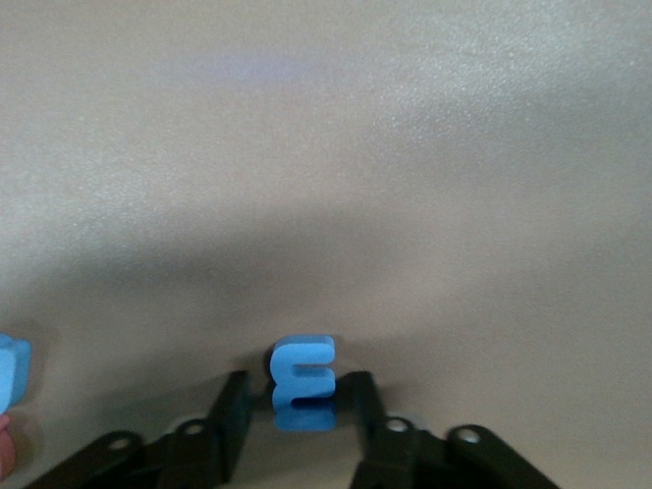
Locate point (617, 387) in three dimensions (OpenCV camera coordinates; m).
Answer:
(0.113, 0.055, 0.153)

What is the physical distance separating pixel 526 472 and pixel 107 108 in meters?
0.166

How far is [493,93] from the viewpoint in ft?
0.435

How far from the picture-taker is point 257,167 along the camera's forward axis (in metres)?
0.139

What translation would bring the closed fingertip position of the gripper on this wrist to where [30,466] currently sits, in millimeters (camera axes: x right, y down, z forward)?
(-116, 34, 3)

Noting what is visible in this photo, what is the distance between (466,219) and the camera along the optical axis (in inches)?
5.56

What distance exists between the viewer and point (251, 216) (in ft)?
0.469

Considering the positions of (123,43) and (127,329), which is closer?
(123,43)

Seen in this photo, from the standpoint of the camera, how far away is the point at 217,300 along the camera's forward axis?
0.149 metres

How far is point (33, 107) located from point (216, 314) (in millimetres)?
97

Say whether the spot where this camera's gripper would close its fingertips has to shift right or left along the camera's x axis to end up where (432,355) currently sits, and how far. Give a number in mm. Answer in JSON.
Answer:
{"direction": "right", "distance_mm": 51}

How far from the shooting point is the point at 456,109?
0.134 m

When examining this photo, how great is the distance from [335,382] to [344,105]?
104 millimetres

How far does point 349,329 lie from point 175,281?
6.8 centimetres

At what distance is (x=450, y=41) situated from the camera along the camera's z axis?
13.0 centimetres

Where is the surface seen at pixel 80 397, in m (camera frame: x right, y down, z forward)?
(-0.101, 0.062, 0.159)

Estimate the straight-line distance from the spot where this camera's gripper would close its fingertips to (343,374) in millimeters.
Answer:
22

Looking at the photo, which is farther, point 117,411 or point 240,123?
point 117,411

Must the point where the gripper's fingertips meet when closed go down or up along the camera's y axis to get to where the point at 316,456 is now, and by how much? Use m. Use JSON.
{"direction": "down", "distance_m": 0.027}

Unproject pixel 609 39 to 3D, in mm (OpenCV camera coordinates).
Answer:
(93, -68, 128)

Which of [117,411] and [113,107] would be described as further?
[117,411]

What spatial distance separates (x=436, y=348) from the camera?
0.151 metres

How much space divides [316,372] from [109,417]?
0.292 ft

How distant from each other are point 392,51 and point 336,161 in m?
0.041

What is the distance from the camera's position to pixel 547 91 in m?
0.132
